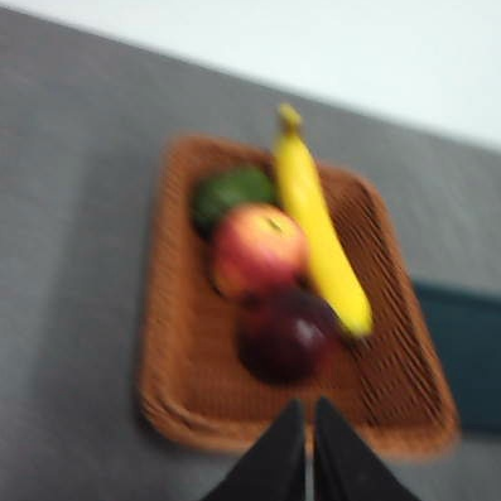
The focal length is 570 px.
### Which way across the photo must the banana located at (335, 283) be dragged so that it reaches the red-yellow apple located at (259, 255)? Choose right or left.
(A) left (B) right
(A) left

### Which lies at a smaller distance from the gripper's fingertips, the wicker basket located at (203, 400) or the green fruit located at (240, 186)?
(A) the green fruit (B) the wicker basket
(B) the wicker basket

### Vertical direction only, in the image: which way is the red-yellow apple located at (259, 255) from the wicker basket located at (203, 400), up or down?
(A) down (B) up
(B) up

